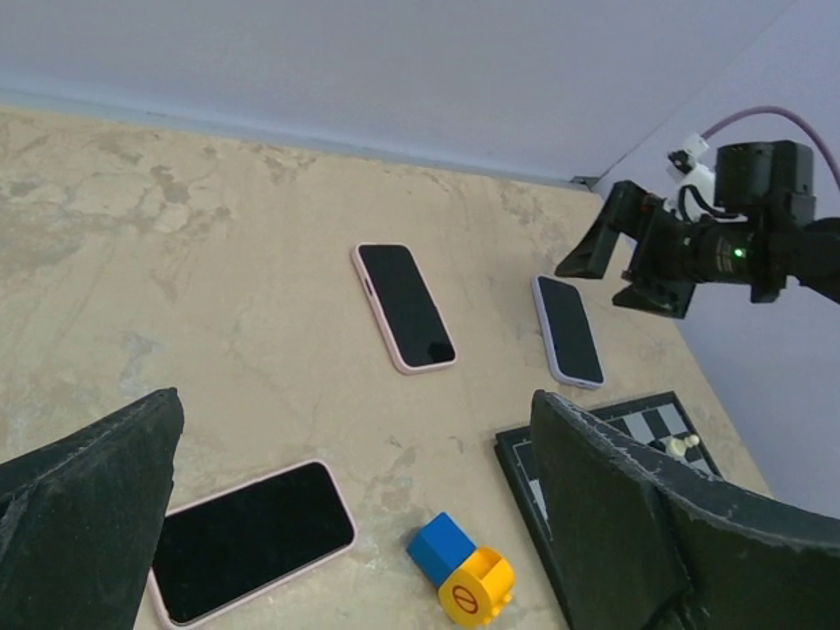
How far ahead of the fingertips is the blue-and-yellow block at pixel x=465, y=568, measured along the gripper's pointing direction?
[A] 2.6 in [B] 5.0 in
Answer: A
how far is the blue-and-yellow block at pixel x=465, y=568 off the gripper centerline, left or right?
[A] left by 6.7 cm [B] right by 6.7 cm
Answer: B
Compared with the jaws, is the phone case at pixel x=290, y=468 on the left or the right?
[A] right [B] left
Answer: B
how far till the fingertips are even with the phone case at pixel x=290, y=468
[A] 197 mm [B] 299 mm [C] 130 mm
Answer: C
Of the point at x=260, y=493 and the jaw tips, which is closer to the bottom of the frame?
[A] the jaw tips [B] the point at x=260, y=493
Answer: B
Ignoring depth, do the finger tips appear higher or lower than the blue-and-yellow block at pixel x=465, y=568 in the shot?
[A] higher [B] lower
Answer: A
